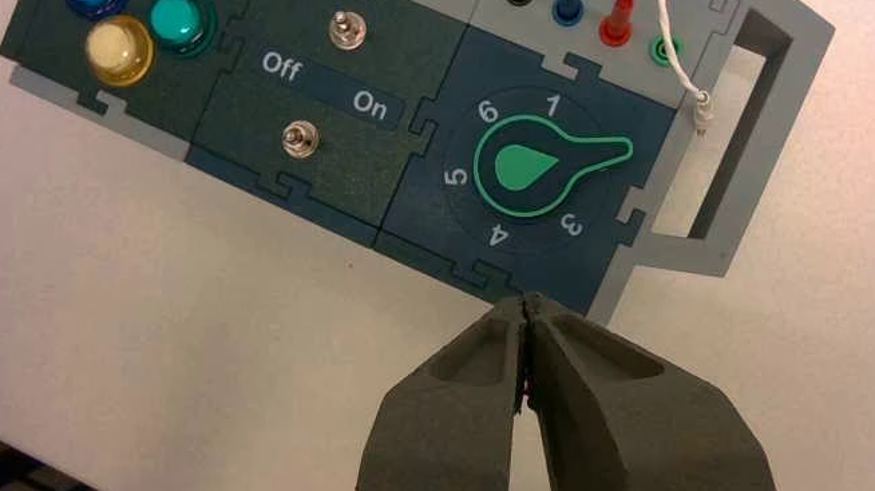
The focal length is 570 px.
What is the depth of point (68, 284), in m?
0.36
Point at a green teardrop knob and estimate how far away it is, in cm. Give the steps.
Pixel: (531, 169)
Edges: (537, 215), (559, 127)
Size in the image = √((559 − 537)² + (215 − 127)²) = 91 px
True size ≈ 3.7 cm
Distance = focal length × true size ÷ size in the image = 570 × 3.7 ÷ 91 = 23.2 cm
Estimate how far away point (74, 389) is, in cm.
36.3
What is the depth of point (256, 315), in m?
0.35
